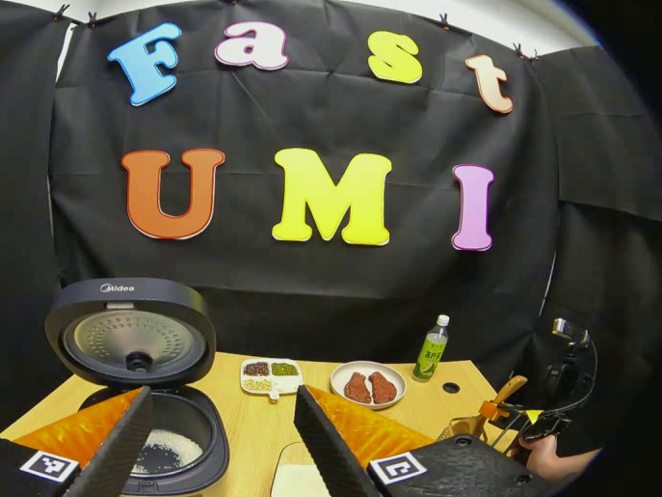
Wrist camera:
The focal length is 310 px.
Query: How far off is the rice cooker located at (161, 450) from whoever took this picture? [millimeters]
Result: 331 mm
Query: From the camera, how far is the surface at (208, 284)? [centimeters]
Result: 81.5 cm
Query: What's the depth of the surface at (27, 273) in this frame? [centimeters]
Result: 56.3 cm
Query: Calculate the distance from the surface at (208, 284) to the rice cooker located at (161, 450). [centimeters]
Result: 55.6 cm
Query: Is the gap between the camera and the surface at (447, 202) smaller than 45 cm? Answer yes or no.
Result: no
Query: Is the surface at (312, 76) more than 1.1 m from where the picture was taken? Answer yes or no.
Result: no
